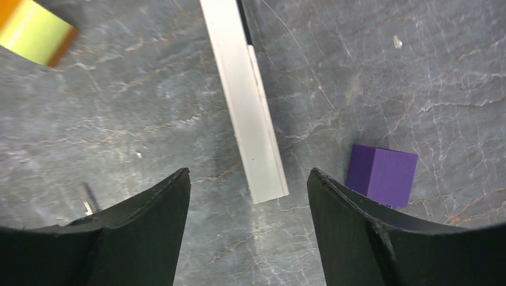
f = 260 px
Operator: If the purple cube at (382,176)'s image x-coordinate (increasing rightward) were mistakenly reported using the long white bar at (244,100)'s, would the value be too large or too small?
Robot: too small
Operator: From the viewpoint of someone standing in front of the camera but facing away from the lens, on which side, left or right, does the long white bar at (244,100) sit relative to the purple cube at (382,176)?
Robot: left
Operator: Measuring distance in pixels from the image's bottom edge, which of the long white bar at (244,100) or the purple cube at (382,176) is farther?
Robot: the long white bar
